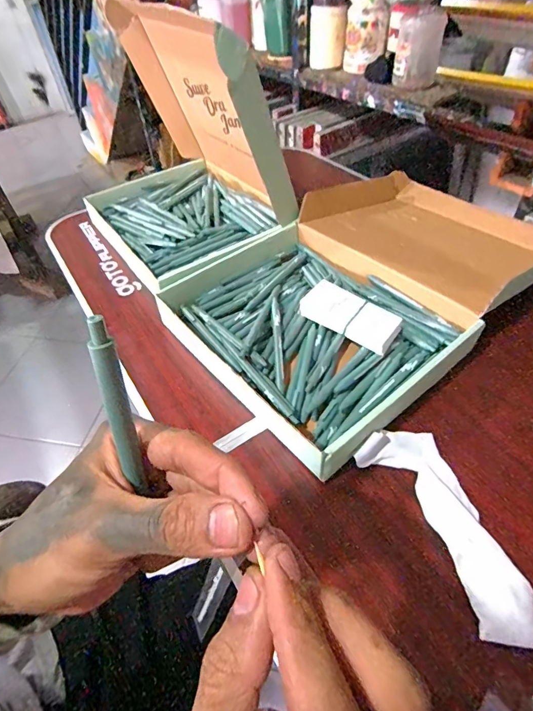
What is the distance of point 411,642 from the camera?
0.331 m

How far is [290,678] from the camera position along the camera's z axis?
128mm

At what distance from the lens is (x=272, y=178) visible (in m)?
0.539

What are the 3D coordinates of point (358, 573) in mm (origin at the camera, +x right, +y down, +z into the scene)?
(80, 187, 367)

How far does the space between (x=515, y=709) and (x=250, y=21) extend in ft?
4.994

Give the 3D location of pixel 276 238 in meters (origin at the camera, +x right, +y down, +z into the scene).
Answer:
(0.014, -0.177, 0.600)

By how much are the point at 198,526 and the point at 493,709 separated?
0.287 metres

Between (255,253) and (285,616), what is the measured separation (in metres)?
0.506

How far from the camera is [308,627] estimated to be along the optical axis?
137 mm

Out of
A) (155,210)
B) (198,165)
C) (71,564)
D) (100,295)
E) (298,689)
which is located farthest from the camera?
(198,165)

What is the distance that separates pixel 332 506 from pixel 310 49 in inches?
45.04

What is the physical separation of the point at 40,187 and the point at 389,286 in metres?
2.545

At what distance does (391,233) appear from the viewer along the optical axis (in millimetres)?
635

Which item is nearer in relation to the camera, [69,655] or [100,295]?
[69,655]

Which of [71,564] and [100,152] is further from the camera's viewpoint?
[100,152]

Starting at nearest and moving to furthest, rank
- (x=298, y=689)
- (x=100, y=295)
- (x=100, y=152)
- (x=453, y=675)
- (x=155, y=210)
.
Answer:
(x=298, y=689) < (x=453, y=675) < (x=100, y=295) < (x=155, y=210) < (x=100, y=152)

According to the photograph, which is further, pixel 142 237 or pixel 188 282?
pixel 142 237

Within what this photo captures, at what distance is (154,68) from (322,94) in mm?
526

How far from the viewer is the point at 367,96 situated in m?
0.936

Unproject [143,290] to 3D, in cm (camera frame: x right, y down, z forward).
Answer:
(-18.2, -9.7, 58.8)

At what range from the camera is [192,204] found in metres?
0.700

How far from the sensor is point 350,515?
1.283 ft

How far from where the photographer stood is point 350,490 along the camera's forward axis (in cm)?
40.0
